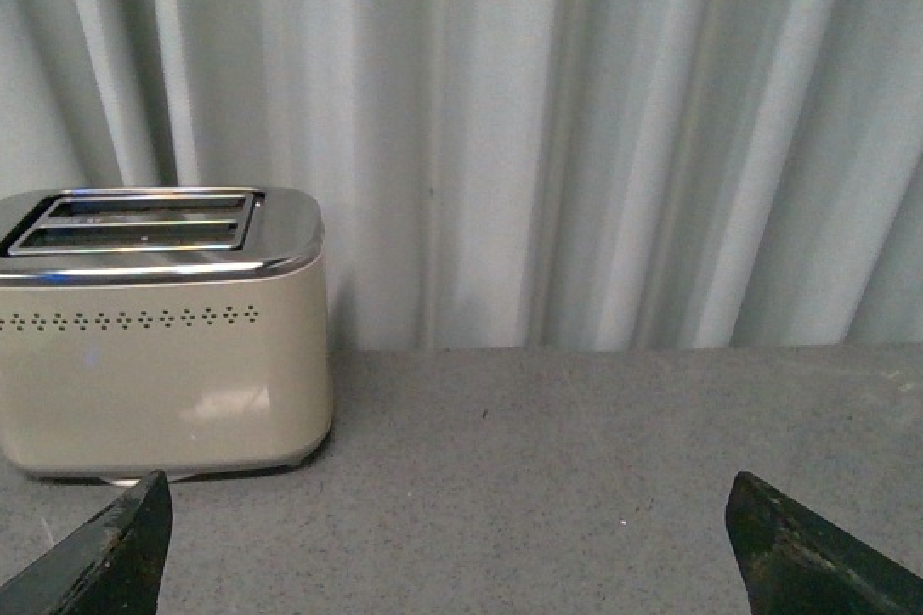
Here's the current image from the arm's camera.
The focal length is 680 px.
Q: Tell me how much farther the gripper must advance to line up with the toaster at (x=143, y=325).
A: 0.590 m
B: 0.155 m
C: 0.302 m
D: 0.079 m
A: C: 0.302 m
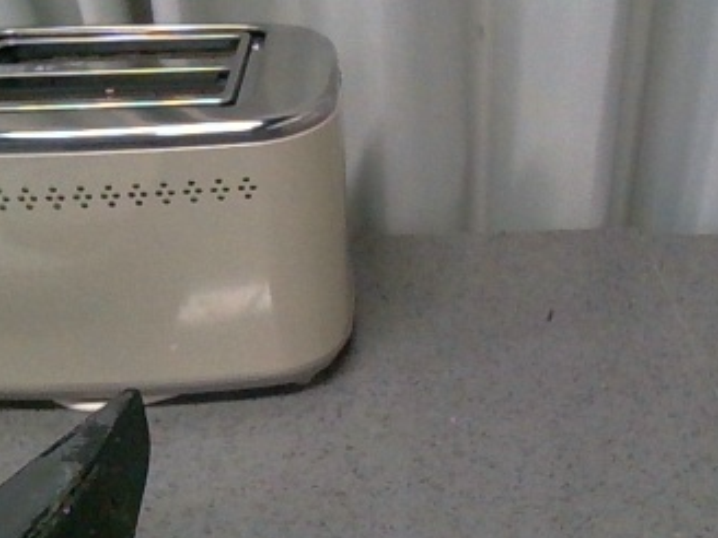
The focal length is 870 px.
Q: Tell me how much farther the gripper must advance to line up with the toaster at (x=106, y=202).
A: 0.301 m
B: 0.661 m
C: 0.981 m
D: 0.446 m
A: A: 0.301 m
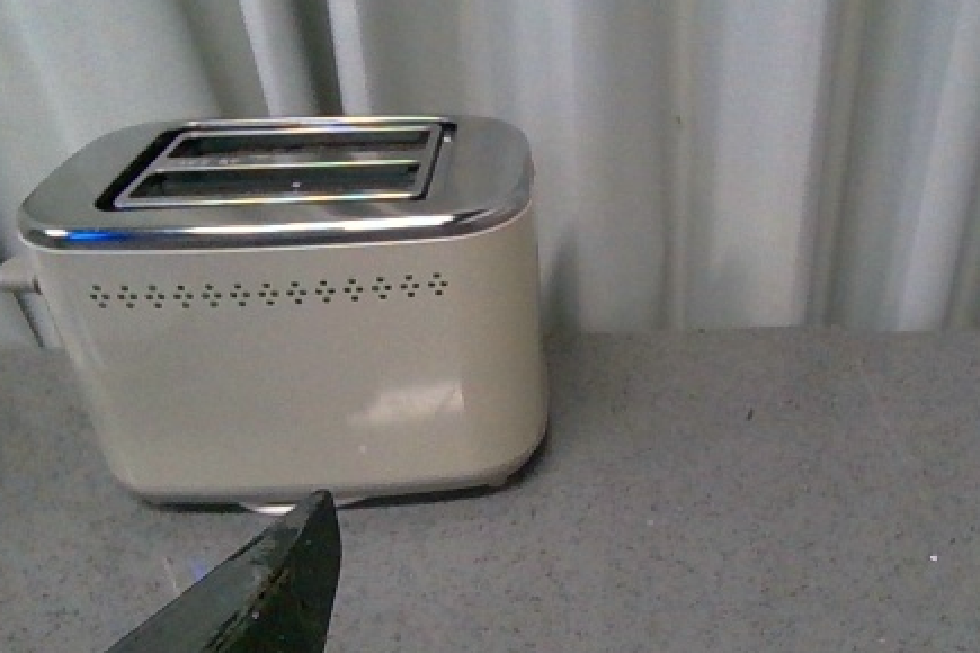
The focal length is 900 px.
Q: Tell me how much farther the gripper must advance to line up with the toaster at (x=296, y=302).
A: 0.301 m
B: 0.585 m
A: A: 0.301 m
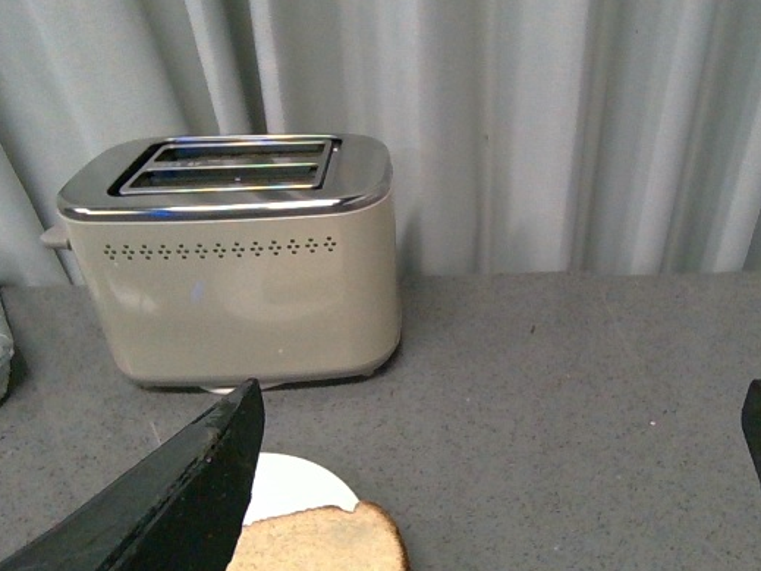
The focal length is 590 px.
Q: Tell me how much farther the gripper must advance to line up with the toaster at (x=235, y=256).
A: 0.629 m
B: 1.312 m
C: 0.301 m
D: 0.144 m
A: C: 0.301 m
